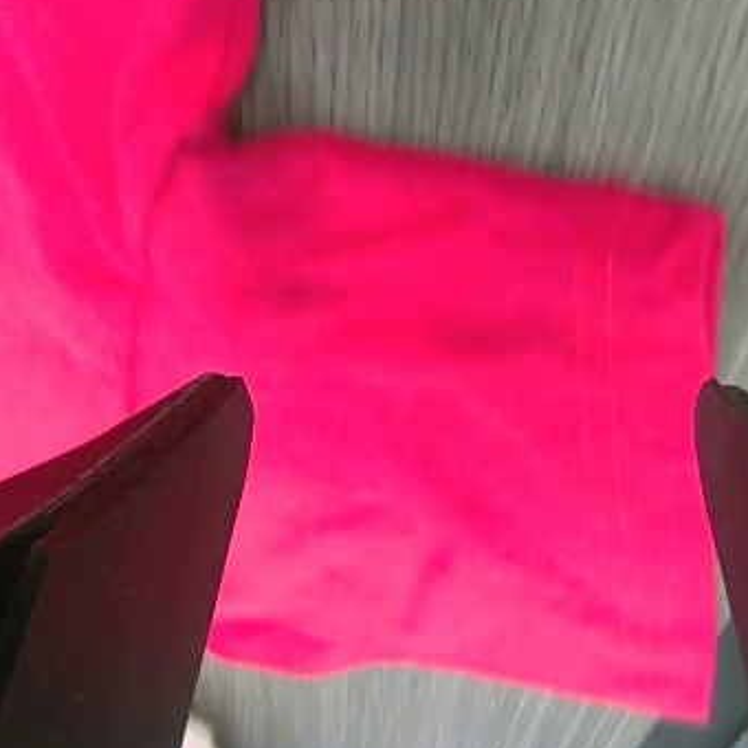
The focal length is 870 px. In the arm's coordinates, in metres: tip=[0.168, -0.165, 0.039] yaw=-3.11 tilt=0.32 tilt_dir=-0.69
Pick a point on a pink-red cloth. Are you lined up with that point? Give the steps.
Pink-red cloth: pixel (31, 238)
Spot straight below the gripper: (504, 299)
Gap right in the picture ≈ -0.107 m
Gap up in the picture ≈ -0.003 m
Picture right, in the arm's axes = (cos(yaw), sin(yaw)) = (cos(-3.11), sin(-3.11)) = (-1.000, -0.032)
Picture up, in the arm's axes = (-sin(yaw), cos(yaw)) = (0.032, -1.000)
Move = gap right × picture right + gap up × picture up = -0.107 × (-1.000, -0.032) + (-0.003) × (0.032, -1.000) = (0.107, 0.006) m
New position = tip + move = (0.168, -0.165) + (0.107, 0.006) = (0.275, -0.159) m
Distance to move = √(0.107² + 0.006²) = 0.107 m
Lined up (within 0.02 m)? 0.107 ≥ 0.02, so no
